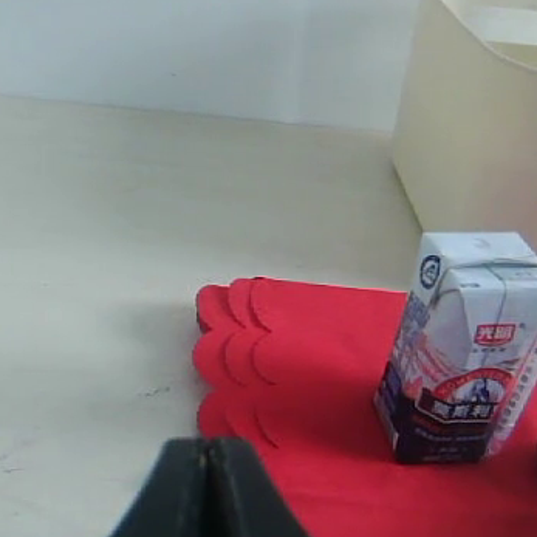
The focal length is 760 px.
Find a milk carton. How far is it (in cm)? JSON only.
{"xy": [485, 305], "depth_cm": 29.3}
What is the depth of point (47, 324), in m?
0.426
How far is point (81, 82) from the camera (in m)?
0.669
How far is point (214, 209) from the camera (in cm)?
54.7
